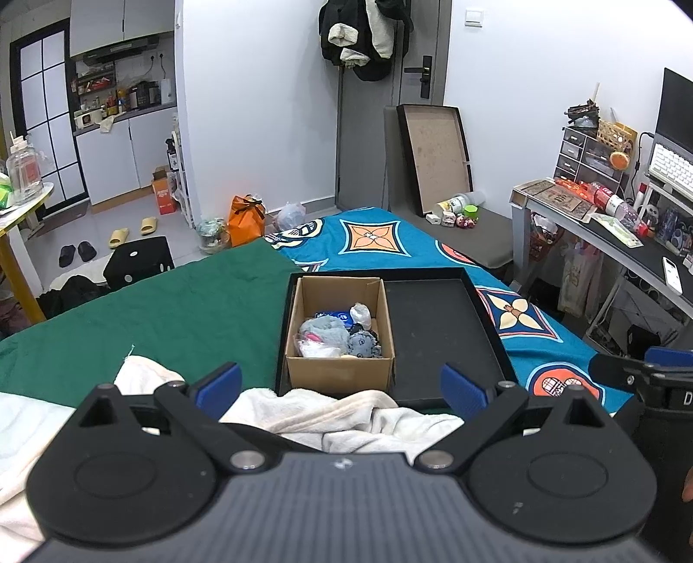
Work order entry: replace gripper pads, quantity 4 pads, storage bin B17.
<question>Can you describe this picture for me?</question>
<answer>A gripper faces a bed in a small, lived-in room, where an open cardboard box of soft-looking items sits on a black tray, with a kitchen area at the back left and a cluttered desk on the right.</answer>
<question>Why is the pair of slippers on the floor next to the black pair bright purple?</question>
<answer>Those slippers are yellow, not purple.</answer>
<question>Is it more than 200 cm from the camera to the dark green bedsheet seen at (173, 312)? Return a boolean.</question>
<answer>False</answer>
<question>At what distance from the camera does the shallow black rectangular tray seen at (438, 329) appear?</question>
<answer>61.2 cm.</answer>
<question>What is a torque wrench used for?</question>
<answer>It is used to tighten a bolt or nut to a set amount of torque.</answer>
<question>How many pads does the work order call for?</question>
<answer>4 pads</answer>
